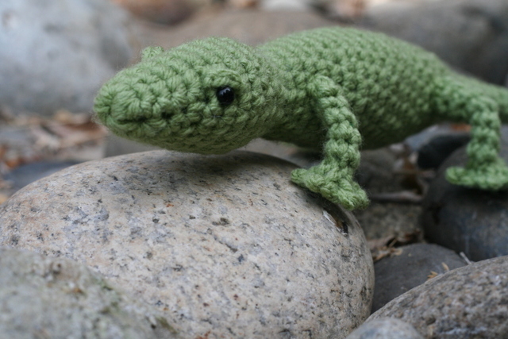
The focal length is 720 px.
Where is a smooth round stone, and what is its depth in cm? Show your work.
Location: (410, 270)
Edge pixels: (374, 289), (451, 250)
Apparent size = √((451 − 374)² + (289 − 250)²) = 86 px
True size ≈ 3.6 cm
Distance from the camera = focal length × true size ÷ apparent size = 720 × 3.6 ÷ 86 = 30.1 cm
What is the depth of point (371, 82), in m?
0.29
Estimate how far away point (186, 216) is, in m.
0.26
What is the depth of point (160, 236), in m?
0.25
